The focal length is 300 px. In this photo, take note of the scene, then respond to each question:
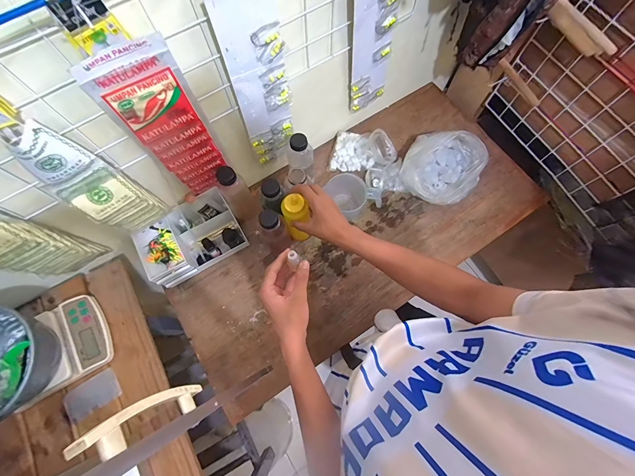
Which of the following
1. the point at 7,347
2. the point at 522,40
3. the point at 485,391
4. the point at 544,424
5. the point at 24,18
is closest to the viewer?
the point at 544,424

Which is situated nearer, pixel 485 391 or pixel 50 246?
pixel 485 391

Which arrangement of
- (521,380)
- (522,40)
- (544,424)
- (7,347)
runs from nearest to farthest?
(544,424), (521,380), (7,347), (522,40)

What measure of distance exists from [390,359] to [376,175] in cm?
54.2

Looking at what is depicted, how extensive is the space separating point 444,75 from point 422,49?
22.8cm

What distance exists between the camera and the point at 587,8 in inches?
23.46

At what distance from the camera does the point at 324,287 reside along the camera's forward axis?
0.77m

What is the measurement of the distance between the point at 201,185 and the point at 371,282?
1.538 ft

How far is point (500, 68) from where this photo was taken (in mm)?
802

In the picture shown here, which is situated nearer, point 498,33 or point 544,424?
point 544,424

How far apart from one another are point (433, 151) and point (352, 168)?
8.59 inches

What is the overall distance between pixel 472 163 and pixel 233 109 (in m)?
0.61

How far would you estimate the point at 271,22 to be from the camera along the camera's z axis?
463 millimetres

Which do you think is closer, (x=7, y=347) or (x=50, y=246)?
(x=50, y=246)

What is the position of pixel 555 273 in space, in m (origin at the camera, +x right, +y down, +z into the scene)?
(0.721, 0.107, 0.922)

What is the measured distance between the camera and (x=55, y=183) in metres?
0.47

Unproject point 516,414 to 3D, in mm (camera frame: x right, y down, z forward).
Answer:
(154, 137, 236)

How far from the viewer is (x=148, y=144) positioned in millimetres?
498

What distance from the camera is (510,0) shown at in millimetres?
560

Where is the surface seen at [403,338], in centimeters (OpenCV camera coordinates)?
(12.6, 14.9, 44.9)

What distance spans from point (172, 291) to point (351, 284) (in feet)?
1.46

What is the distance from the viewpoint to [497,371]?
0.29 metres

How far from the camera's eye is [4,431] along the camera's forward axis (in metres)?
0.61
